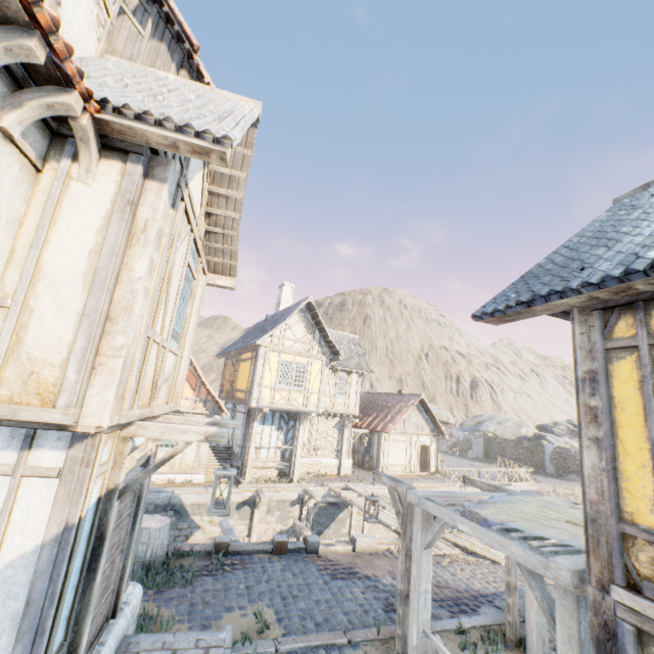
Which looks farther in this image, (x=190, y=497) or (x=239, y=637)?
(x=190, y=497)

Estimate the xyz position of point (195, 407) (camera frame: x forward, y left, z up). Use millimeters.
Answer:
(16562, 6651, -4063)

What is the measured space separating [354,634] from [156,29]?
12.8 meters

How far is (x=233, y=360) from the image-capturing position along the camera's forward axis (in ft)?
69.8

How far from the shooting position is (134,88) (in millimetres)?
4477

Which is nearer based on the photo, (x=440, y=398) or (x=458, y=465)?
(x=458, y=465)

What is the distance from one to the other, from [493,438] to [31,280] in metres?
44.7

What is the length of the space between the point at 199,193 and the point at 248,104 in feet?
6.43

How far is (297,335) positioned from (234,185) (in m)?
11.6

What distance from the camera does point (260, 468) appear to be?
18047 mm

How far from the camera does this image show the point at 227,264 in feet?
25.9

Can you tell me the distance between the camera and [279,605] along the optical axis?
23.9 feet

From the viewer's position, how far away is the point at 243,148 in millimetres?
6742

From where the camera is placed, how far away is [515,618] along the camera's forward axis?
6938 mm

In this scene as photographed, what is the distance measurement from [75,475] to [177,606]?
5.59 m

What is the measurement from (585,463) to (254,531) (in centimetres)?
1543

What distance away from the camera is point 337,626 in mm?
6797

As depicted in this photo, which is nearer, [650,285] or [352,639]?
[650,285]

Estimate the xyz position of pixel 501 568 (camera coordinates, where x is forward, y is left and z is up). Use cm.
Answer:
(1041, -555, -770)

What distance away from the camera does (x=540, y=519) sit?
16.1 ft

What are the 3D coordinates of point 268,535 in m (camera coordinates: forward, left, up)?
(15.72, 2.82, -10.05)

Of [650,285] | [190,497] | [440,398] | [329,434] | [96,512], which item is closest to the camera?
[650,285]

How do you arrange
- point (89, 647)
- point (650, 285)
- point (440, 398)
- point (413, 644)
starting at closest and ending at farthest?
point (650, 285) < point (89, 647) < point (413, 644) < point (440, 398)
